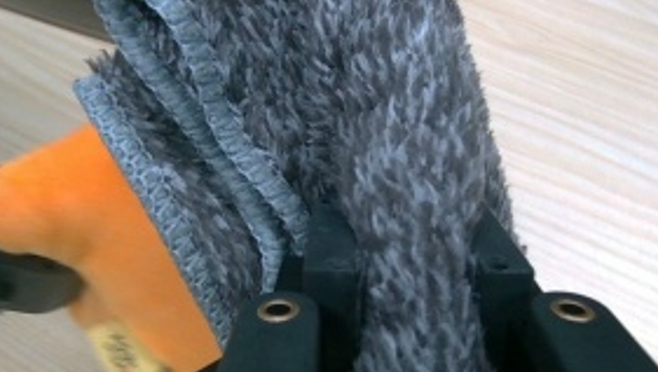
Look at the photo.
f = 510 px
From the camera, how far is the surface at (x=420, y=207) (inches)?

3.1 inches

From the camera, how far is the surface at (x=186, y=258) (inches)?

3.6 inches

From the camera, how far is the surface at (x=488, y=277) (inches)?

2.9 inches

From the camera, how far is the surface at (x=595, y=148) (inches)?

10.0 inches

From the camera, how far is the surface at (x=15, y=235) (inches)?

4.7 inches

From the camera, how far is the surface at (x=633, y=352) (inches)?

2.4 inches

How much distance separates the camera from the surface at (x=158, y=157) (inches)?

3.8 inches

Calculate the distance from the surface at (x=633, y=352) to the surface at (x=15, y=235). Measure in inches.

4.9 inches

